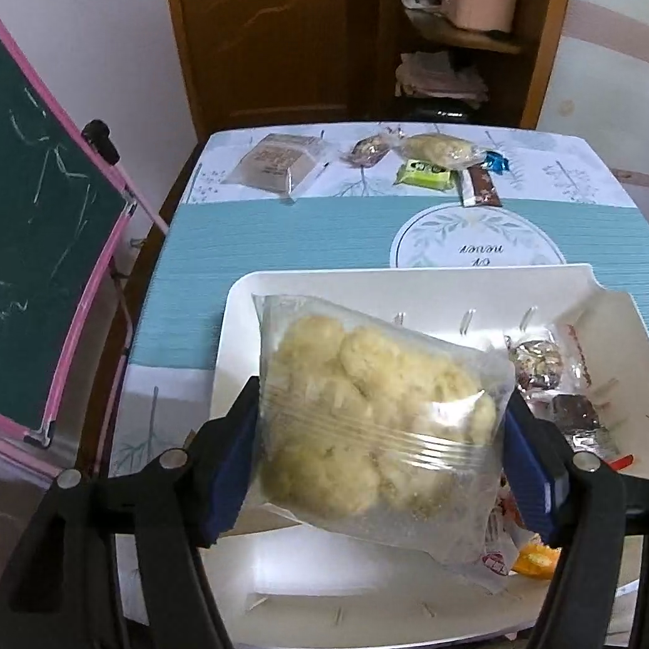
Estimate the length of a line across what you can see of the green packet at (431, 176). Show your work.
True span ≈ 7.4 cm
Endpoints: (397, 171), (456, 180)
Span in pixels = √((456 − 397)² + (180 − 171)²) = 60 px
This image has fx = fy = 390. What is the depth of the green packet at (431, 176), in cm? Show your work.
Distance = focal length × true span ÷ span in pixels = 390 × 7.4 ÷ 60 = 48.1 cm
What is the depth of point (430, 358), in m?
0.099
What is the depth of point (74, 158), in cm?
49.2
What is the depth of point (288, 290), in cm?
27.4
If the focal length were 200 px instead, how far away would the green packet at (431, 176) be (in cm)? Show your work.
Distance = focal length × true span ÷ span in pixels = 200 × 7.4 ÷ 60 = 24.7 cm
